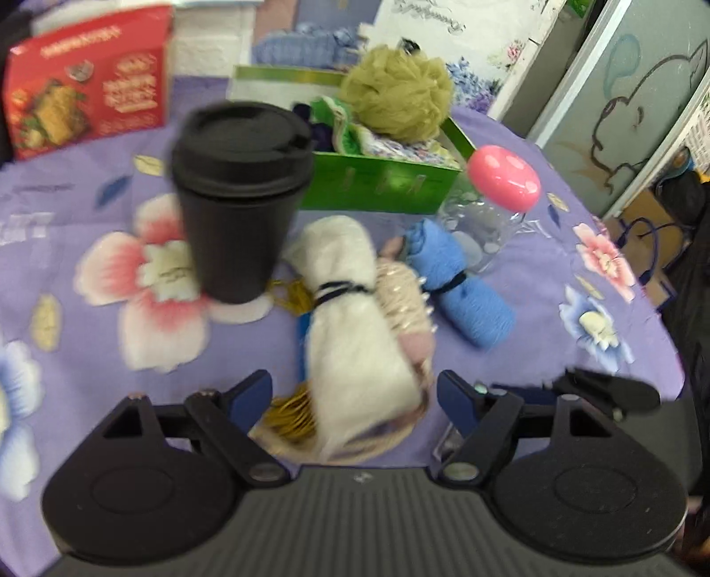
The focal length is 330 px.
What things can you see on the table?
Black lidded cup, red box, green box, white and blue cloth bundles, jar with pink lid, yellow-green mesh pouf

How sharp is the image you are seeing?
The image is somewhat soft, with noticeable blur, especially toward the left side.

Give me the depth of the black lidded cup at column 240, row 200. (Unit: inches) Digits only.
6

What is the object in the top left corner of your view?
It is a red box with a picture of food on its front.

What is the depth value of the white rolled towel at column 355, row 329 (inches)? Digits only.
7

